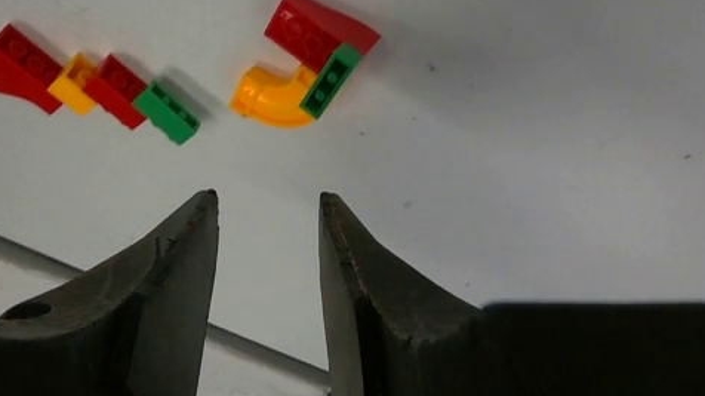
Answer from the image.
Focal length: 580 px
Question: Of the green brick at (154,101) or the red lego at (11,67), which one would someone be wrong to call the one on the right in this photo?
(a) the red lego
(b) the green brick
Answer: (a)

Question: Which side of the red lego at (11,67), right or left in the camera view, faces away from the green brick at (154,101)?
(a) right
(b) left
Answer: (b)

